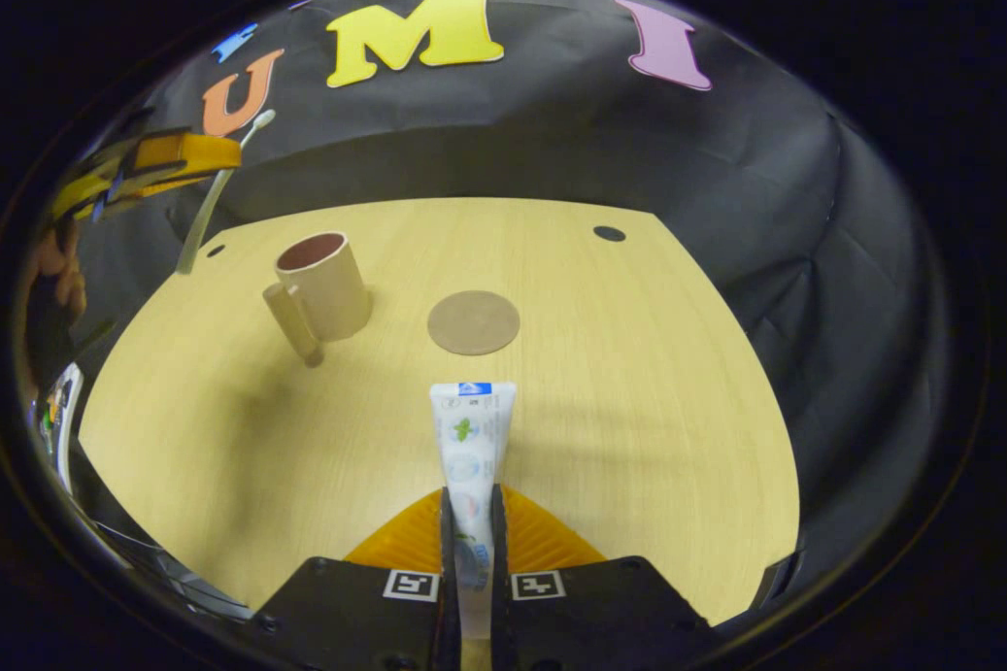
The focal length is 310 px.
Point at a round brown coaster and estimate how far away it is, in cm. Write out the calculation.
Pixel: (474, 321)
Opposite edges: (427, 323), (520, 323)
Size in pixels = 520 - 427 = 93 px
Real size ~ 8.9 cm
Depth = focal length * real size / size in pixels = 310 * 8.9 / 93 = 29.7 cm
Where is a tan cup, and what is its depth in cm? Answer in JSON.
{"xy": [322, 286], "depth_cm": 23.8}
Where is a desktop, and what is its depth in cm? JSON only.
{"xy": [633, 403], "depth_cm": 23.6}
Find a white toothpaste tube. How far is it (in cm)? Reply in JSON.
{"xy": [470, 432], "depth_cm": 13.6}
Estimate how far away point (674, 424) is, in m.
0.220
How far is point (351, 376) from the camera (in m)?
0.260
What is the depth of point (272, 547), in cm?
15.0
